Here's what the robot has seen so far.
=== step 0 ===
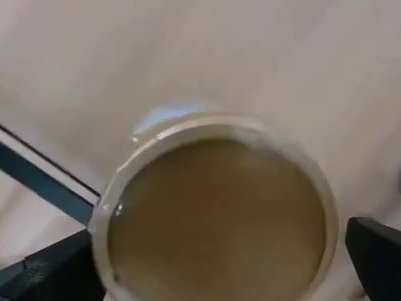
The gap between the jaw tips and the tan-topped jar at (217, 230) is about 1.8cm.
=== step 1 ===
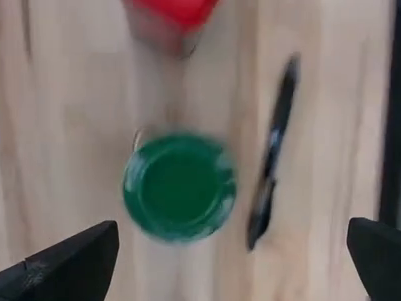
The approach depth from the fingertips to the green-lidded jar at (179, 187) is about 2.1cm.
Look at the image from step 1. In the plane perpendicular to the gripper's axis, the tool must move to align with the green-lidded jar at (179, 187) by 1.8cm left and 0.7cm up.
